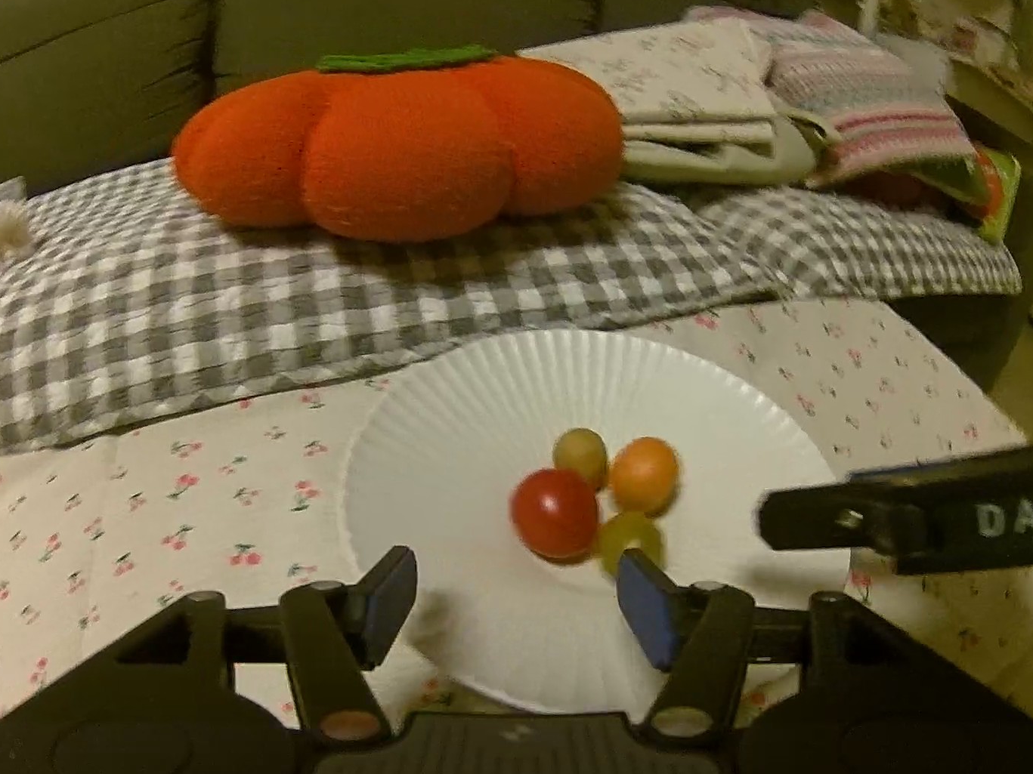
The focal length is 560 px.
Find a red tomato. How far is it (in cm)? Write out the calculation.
Pixel: (554, 507)
Endpoints: (554, 469), (554, 559)
Apparent size = 559 − 469 = 90 px
True size ≈ 3.7 cm
Distance from the camera = focal length × true size / apparent size = 560 × 3.7 / 90 = 23.0 cm
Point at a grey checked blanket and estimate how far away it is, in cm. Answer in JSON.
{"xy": [143, 309], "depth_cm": 28.5}
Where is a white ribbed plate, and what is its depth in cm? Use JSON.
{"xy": [533, 633], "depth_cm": 18.8}
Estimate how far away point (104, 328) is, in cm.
27.5
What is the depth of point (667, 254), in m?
0.399
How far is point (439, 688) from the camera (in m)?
0.187
